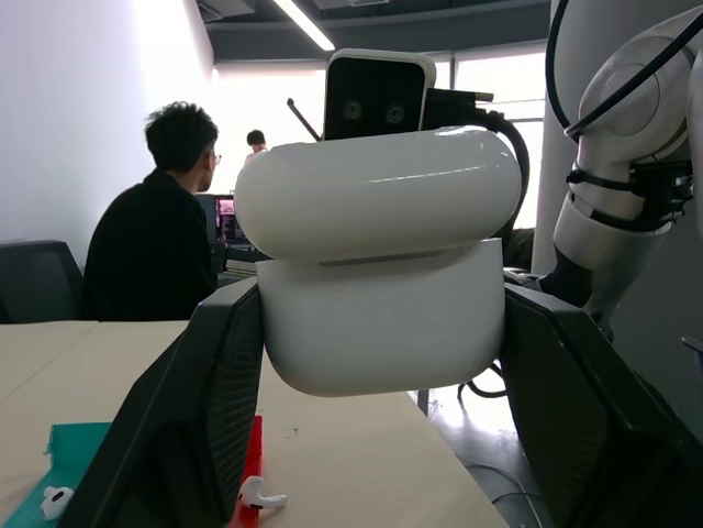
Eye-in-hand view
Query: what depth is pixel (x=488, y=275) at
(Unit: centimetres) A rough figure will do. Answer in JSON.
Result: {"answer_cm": 9}
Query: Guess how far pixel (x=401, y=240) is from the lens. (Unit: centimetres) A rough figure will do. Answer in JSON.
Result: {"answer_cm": 8}
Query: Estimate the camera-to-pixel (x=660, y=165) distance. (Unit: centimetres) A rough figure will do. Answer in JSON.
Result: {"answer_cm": 27}
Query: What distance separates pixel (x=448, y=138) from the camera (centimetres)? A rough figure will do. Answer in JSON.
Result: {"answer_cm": 8}
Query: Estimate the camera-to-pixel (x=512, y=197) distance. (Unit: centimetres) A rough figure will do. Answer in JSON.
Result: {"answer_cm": 8}
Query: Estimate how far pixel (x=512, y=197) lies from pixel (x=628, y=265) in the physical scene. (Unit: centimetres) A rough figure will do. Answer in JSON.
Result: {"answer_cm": 28}
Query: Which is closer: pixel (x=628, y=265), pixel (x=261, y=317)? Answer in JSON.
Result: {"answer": "pixel (x=261, y=317)"}
